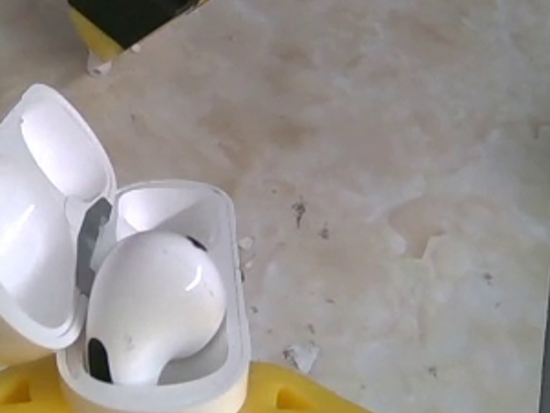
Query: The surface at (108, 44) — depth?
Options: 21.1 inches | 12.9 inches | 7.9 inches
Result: 12.9 inches
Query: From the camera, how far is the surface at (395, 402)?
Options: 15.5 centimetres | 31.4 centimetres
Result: 31.4 centimetres
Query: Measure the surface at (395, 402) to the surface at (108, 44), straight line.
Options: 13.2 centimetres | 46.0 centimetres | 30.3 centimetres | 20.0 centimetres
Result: 20.0 centimetres
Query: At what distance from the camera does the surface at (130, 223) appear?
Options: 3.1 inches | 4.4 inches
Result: 4.4 inches
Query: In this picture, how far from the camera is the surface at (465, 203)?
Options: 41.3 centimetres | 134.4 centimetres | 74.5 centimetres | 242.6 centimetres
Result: 41.3 centimetres
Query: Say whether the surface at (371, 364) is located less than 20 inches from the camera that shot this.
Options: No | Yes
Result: Yes
